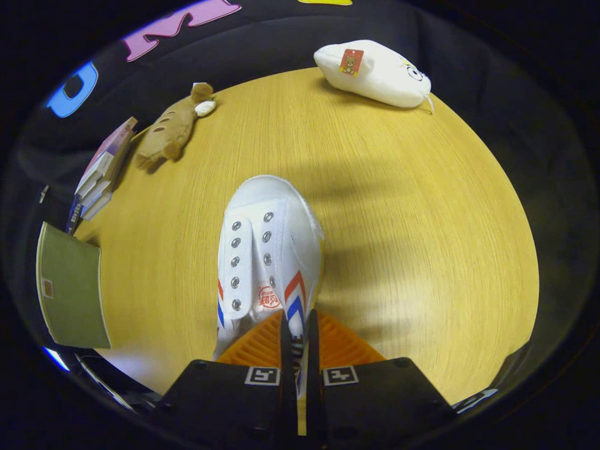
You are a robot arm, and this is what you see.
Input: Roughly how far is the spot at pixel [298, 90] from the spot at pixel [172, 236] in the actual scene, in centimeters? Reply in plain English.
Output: From the spot at pixel [298, 90] to the spot at pixel [172, 236] it is 39.0 centimeters.
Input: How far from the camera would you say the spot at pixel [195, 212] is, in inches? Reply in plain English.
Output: The camera is separated from the spot at pixel [195, 212] by 9.7 inches.
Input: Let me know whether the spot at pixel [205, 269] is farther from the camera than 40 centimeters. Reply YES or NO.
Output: NO
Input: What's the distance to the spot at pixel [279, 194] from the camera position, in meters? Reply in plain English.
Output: In camera coordinates, the spot at pixel [279, 194] has a depth of 0.165 meters.
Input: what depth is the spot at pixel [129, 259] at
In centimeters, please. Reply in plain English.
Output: The camera is separated from the spot at pixel [129, 259] by 24.9 centimeters.
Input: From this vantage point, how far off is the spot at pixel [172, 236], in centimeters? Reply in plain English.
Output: Relative to the camera, the spot at pixel [172, 236] sits at a depth of 24.0 centimeters.
